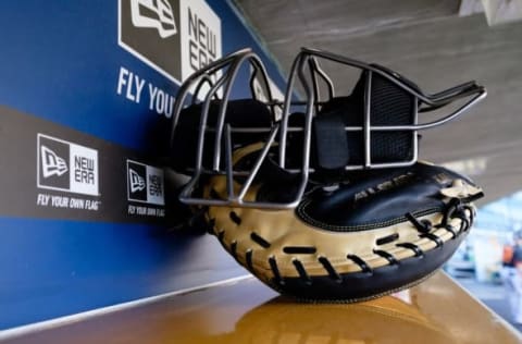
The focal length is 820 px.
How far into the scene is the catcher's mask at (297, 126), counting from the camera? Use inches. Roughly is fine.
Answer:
It's roughly 29 in from the lens.
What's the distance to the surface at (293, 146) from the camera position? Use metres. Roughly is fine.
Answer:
I'd estimate 0.74 m.
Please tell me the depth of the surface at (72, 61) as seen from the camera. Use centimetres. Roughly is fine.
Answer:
72 cm from the camera.
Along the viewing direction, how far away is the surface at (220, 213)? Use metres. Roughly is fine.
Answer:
0.80 m.
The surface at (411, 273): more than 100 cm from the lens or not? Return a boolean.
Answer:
false
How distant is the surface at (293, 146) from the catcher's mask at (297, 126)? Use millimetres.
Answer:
About 20 mm, straight-line.
